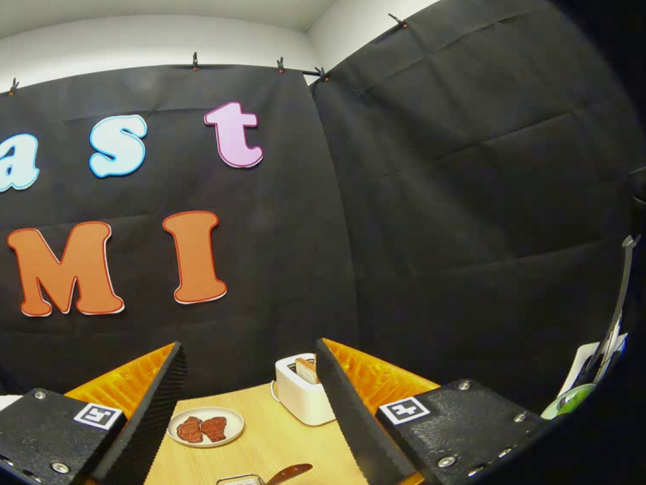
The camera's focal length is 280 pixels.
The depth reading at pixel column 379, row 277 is 93.3 cm.
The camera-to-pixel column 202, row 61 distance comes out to 86.5 cm.
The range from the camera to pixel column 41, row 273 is 46.2 cm.
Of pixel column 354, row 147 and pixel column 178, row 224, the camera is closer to pixel column 178, row 224.
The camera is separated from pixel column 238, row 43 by 123.3 cm.
